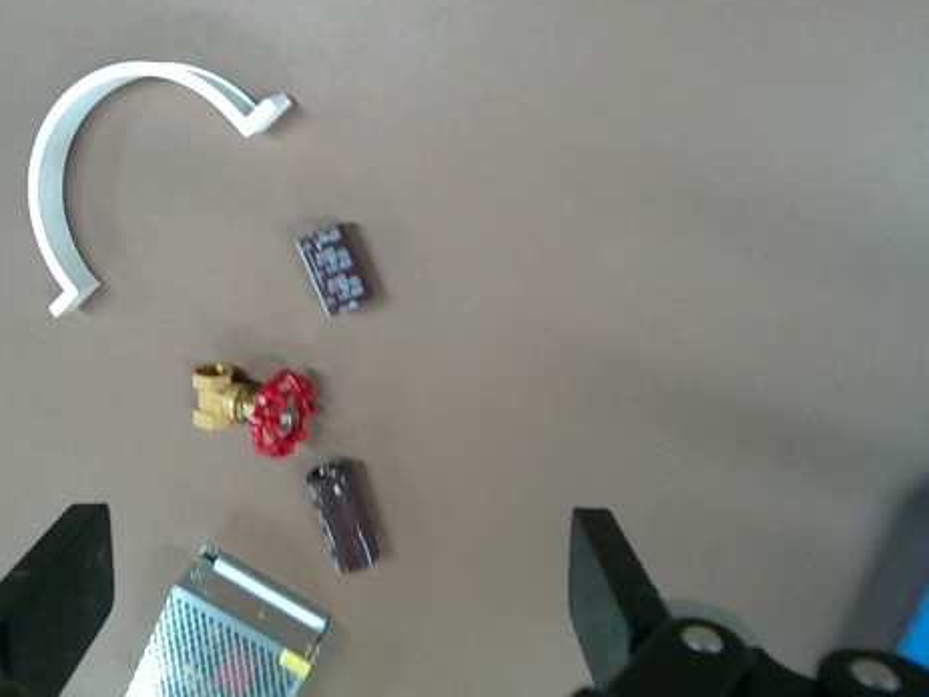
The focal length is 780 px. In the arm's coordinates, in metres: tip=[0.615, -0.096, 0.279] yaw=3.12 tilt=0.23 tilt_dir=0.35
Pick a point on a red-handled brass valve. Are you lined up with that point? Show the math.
Red-handled brass valve: pixel (277, 408)
Where the gripper would land: (481, 279)
Gap right in the image ≈ -0.111 m
Gap up in the image ≈ -0.070 m
Image right, in the arm's axes = (cos(yaw), sin(yaw)) = (cos(3.12), sin(3.12)) = (-1.000, 0.022)
Image up, in the arm's axes = (-sin(yaw), cos(yaw)) = (-0.022, -1.000)
Move = gap right · image right + gap up · image up = -0.111 · (-1.000, 0.022) + (-0.070) · (-0.022, -1.000) = (0.113, 0.068) m
Goal = tip + move = (0.615, -0.096) + (0.113, 0.068) = (0.728, -0.028) m
Distance to move = √(0.113² + 0.068²) = 0.132 m
Lined up (within 0.02 m)? 0.132 ≥ 0.02, so no
